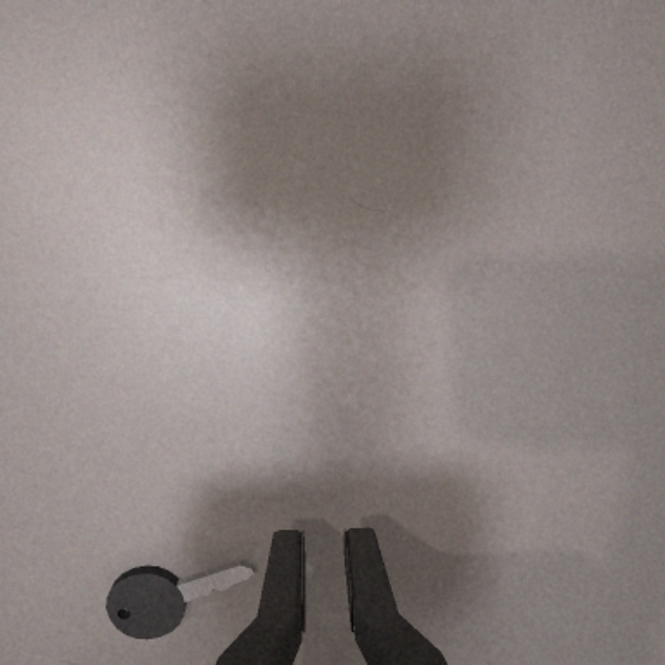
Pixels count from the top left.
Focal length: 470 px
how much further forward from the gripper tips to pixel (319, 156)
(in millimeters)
~21mm
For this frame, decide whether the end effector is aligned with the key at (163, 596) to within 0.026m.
no
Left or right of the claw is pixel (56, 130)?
left
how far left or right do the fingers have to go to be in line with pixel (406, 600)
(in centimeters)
2.8cm right
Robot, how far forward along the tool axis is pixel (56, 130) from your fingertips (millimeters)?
~17mm
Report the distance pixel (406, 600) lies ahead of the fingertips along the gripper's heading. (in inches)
~0.4in
